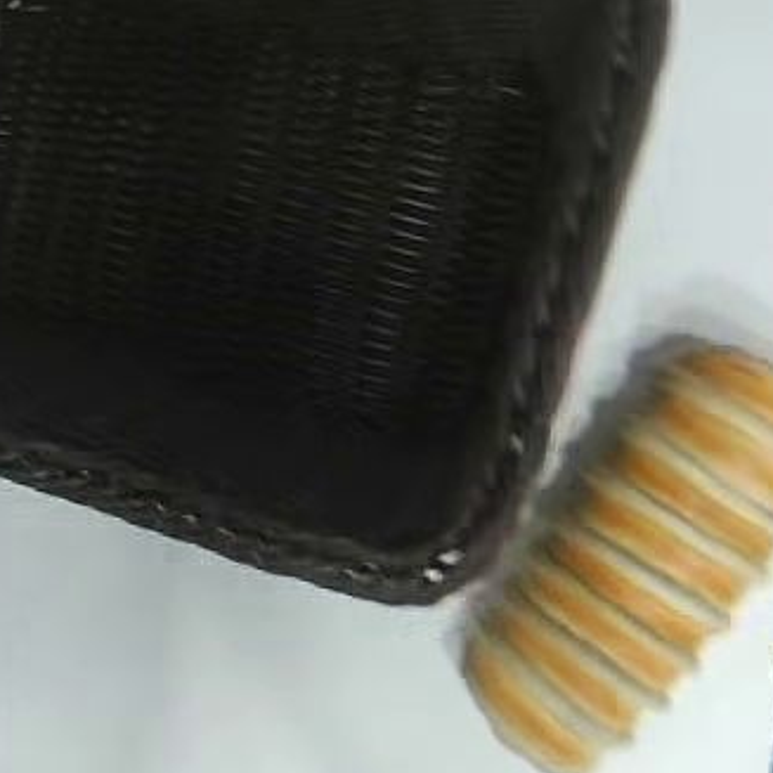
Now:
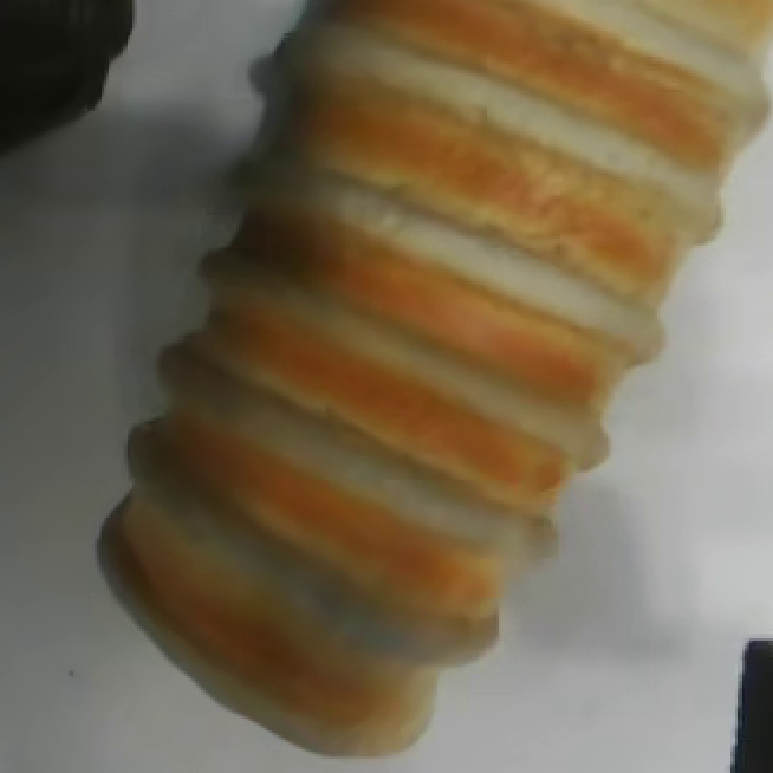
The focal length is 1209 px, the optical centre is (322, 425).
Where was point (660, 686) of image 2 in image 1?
[529, 772]
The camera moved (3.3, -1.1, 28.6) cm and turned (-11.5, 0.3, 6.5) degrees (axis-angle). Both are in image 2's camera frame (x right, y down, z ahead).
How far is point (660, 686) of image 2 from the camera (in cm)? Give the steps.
Same point in image 1: (529, 772)
Lens distortion: small
Corrected for the turn = (529, 772) rotated by (11.5, -0.3, -6.5) degrees = (539, 497)
Shift in y = 497 − 686 = -189 px
Pixels from centre = 497 − 425 = 72 px
Depth = (focal length × move down − pixels from centre × move ahead) ÷ shift = (1209 × (-1.1) − 72 × 28.6) ÷ (-189) = (-1329.9 − 2059.2) ÷ (-189) = -3389.1 ÷ (-189) = 17.9 cm
